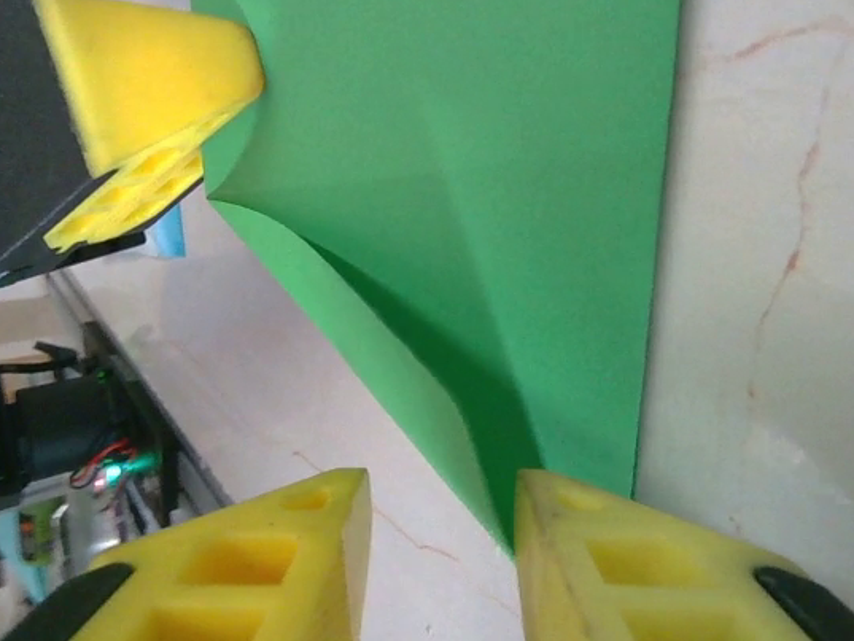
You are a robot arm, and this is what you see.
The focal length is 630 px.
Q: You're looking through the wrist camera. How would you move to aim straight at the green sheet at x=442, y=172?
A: 0.0 centimeters to the left, 3.1 centimeters up
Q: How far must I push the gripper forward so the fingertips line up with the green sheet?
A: 6.2 centimeters
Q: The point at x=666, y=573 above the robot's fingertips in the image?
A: no
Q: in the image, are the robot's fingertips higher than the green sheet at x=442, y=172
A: no
